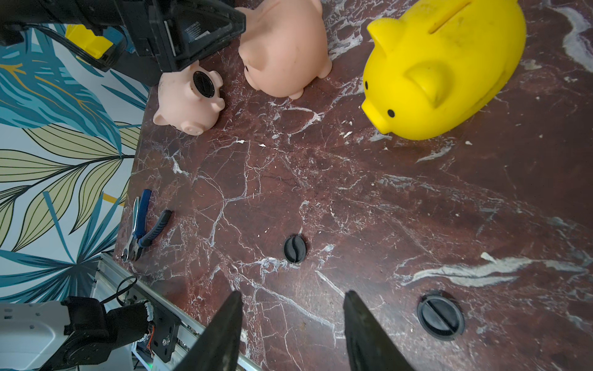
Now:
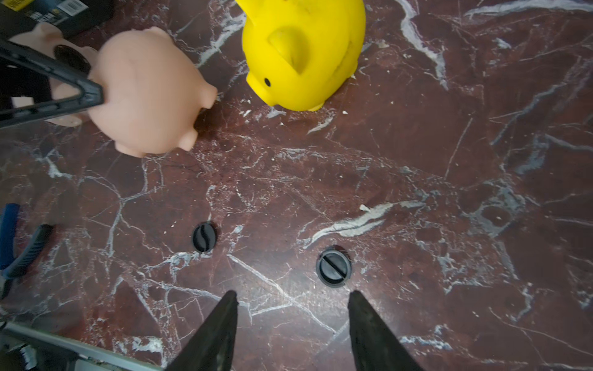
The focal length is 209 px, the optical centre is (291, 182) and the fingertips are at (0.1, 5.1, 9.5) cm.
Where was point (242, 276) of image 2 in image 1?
[329, 295]
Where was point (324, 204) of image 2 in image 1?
[432, 242]
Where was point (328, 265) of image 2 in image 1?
[432, 311]
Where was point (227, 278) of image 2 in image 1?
[314, 293]
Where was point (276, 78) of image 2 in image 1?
[404, 110]
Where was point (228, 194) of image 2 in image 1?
[321, 212]
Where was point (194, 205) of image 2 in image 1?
[286, 216]
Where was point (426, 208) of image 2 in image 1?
[589, 276]
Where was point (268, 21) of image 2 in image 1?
[408, 55]
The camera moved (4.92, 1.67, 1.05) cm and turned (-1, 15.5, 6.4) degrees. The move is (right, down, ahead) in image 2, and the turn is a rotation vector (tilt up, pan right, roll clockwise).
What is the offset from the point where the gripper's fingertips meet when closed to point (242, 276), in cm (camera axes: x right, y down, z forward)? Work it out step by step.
Same point in image 1: (329, 295)
Lens distortion: small
Corrected for the turn = (329, 295) rotated by (1, -15.5, -6.4) degrees = (284, 286)
Disparity in x = 284 - 242 = 42 px
Pixels from centre = 284 - 291 = -7 px
Depth = (focal length · move right - pixels from centre · move ahead) / disparity = (209 · 4.92 - (-7) · 1.05) / 42 = (1028.28 - (-7.35)) / 42 = 1035.63 / 42 = 24.7 cm
Right of the camera ≈ -5.8 cm
Down from the camera ≈ 10.4 cm
From the fingertips = (right, down, depth) - fingertips = (-5.8, 10.4, 24.7) - (0.1, 5.1, 9.5) = (-5.9, 5.3, 15.2) cm
Would the fingertips close on that exact spot? no
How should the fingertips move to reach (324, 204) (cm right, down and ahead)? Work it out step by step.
Same point in image 1: (432, 242)
Lens distortion: small
Corrected for the turn = (432, 242) rotated by (1, -15.5, -6.4) degrees = (365, 220)
Disparity in x = 365 - 324 = 41 px
Pixels from centre = 365 - 291 = 74 px
Depth = (focal length · move right - pixels from centre · move ahead) / disparity = (209 · 4.92 - 74 · 1.05) / 41 = (1028.28 - 77.7) / 41 = 950.58 / 41 = 23.2 cm
Right of the camera ≈ 3.7 cm
Down from the camera ≈ 2.2 cm
From the fingertips = (right, down, depth) - fingertips = (3.7, 2.2, 23.2) - (0.1, 5.1, 9.5) = (3.6, -2.9, 13.7) cm
Would the fingertips close on that exact spot? no
